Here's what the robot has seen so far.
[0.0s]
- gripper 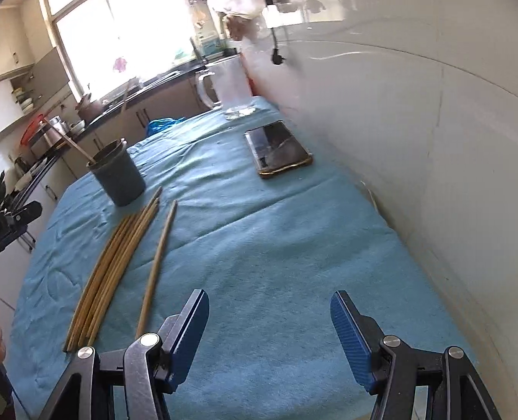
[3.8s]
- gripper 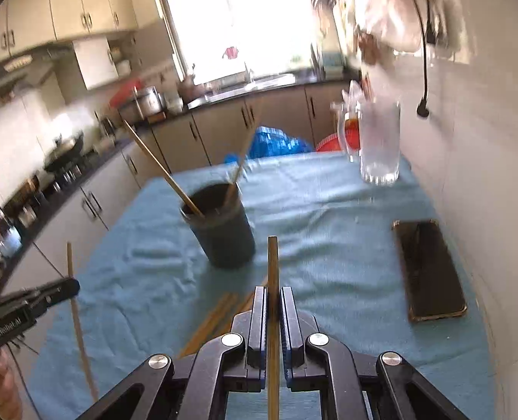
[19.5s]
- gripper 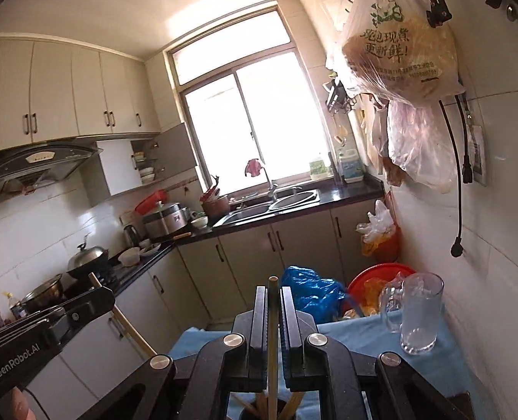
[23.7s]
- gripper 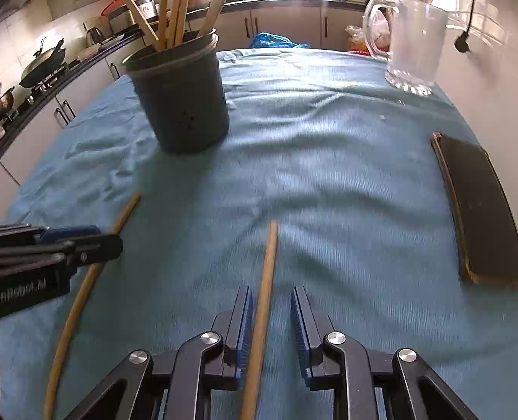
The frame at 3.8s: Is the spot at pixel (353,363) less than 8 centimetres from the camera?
yes
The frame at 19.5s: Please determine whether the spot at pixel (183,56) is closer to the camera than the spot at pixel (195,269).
no
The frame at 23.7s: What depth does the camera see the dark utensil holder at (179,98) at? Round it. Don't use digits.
sixteen centimetres
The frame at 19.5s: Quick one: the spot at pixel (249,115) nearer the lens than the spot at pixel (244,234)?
no
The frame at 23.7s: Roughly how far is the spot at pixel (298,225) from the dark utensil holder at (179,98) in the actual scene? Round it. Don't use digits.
thirteen centimetres
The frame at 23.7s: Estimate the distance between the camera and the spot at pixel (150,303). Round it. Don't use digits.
thirteen centimetres
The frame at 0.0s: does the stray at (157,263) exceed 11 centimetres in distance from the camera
yes
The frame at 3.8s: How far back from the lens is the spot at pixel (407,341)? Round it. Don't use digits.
eighteen centimetres
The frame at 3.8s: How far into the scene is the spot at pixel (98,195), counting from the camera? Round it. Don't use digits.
one hundred seven centimetres
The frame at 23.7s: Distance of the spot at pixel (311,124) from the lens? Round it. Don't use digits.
twenty-one centimetres
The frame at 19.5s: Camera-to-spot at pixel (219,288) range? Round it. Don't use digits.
one hundred sixty-six centimetres
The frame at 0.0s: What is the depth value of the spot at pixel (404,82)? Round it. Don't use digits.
twenty-five centimetres
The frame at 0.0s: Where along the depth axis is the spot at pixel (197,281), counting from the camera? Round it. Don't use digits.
twenty-three centimetres
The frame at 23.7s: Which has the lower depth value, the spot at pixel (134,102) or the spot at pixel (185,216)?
the spot at pixel (185,216)
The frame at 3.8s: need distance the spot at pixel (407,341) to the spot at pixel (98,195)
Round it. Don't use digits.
one hundred thirty-eight centimetres
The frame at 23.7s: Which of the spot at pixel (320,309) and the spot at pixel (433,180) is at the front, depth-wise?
the spot at pixel (320,309)
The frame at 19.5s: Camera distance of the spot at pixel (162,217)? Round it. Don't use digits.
one hundred fifty-eight centimetres
